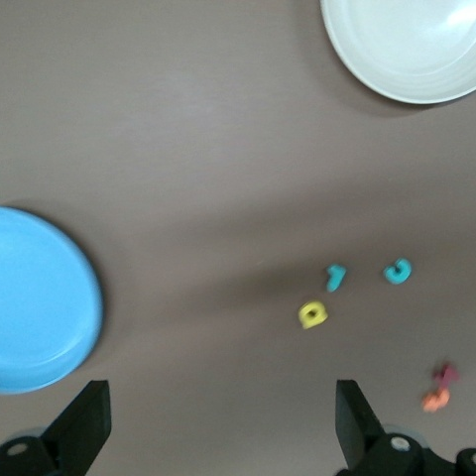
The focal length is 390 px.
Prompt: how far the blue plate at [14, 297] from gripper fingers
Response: 33 cm.

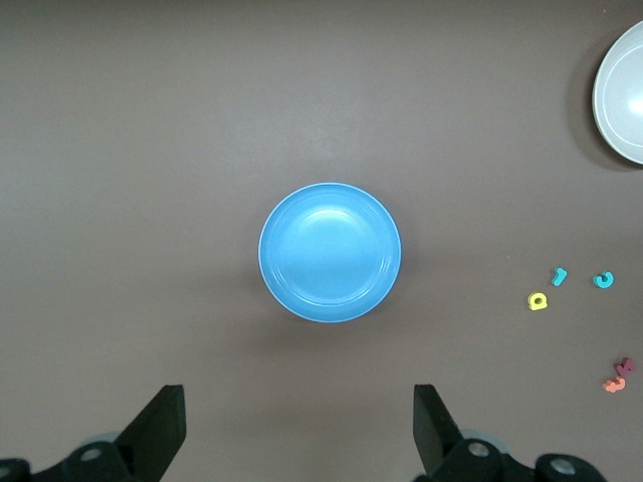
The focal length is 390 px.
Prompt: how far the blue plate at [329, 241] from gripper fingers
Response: 40 cm.

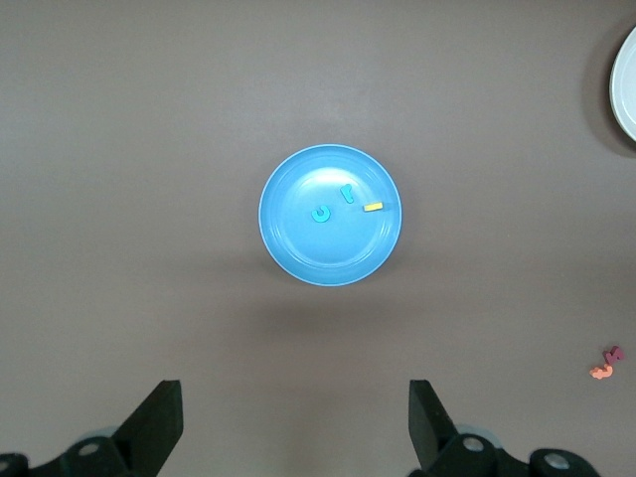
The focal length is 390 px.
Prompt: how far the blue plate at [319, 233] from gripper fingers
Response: 40 cm.

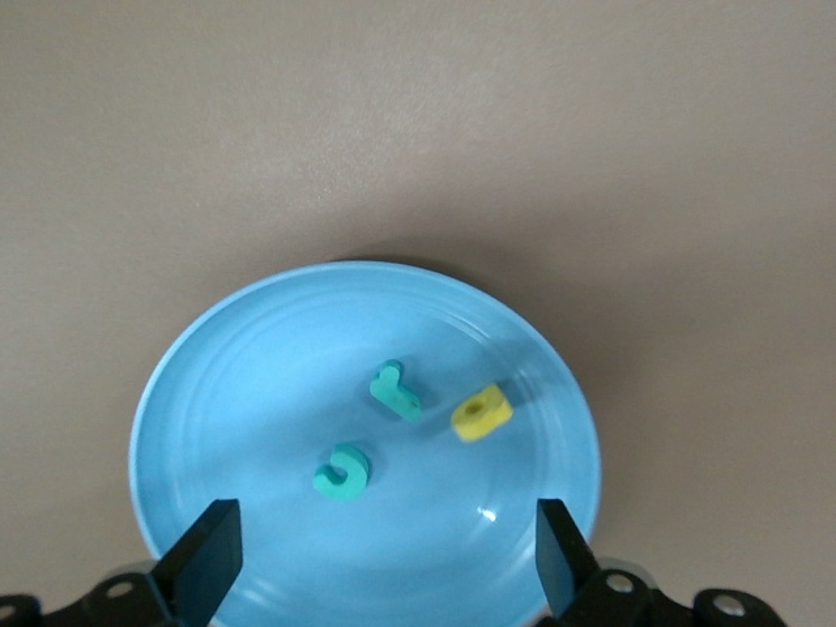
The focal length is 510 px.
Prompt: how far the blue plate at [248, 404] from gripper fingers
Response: 9 cm.

